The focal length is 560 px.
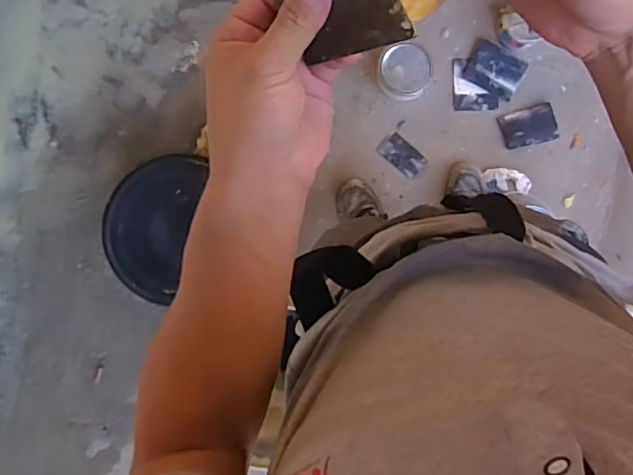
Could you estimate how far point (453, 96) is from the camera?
136.1cm

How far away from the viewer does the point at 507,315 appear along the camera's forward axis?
0.336 metres

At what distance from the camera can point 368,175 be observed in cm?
142.6

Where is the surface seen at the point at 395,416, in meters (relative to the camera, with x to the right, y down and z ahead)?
(0.042, 0.087, 0.294)

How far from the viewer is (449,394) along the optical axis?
0.296m

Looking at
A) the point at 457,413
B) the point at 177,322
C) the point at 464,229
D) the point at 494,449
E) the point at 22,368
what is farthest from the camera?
the point at 22,368

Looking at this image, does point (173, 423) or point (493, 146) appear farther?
point (493, 146)

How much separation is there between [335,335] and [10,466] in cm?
146.9

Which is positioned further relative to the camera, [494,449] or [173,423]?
[173,423]

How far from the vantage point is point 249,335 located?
37.1 centimetres

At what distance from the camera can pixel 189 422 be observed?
38.3cm

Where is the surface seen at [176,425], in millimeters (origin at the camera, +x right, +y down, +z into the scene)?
(-81, 111, 383)

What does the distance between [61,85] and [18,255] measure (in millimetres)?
431

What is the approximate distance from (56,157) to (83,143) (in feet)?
0.257

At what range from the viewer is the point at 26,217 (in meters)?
1.513

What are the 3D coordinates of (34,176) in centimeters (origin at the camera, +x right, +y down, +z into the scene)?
(-68.1, -16.6, 150.4)

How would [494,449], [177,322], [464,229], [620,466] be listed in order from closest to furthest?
[620,466]
[494,449]
[177,322]
[464,229]

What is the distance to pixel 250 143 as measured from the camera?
0.952 feet

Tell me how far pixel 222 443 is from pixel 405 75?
42.82 inches

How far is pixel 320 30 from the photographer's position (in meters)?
0.278

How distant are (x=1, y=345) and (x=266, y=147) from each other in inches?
58.79

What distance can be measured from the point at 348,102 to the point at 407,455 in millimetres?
1217

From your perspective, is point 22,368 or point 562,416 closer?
point 562,416
